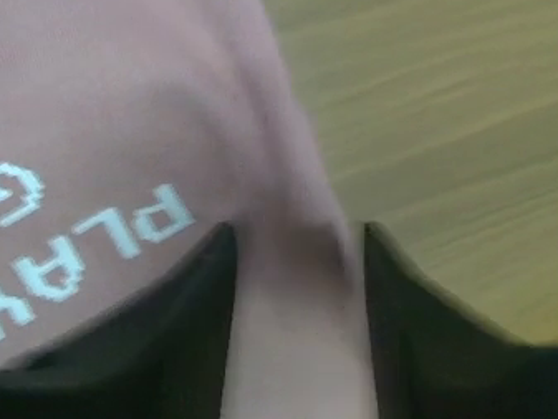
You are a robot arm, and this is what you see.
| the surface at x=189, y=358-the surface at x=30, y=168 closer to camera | the surface at x=189, y=358 |
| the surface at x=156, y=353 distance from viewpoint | 8.1 centimetres |
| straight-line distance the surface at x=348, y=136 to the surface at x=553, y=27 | 8.8 centimetres |
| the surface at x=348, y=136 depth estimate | 20.1 centimetres |
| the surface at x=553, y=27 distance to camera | 21.9 centimetres |
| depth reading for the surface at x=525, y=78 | 21.9 centimetres |
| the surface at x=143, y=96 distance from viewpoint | 17.4 centimetres |
